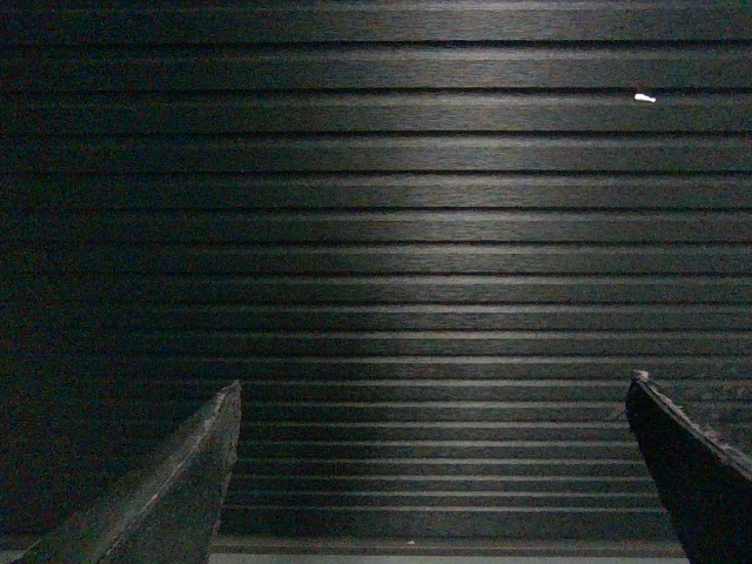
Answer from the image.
Q: State the lateral offset of the small white fleck at <643, 99> with respect to the gripper tips.
A: 0.127 m right.
Q: How far must you still advance to be level with the small white fleck at <643, 99>?
A: 0.199 m.
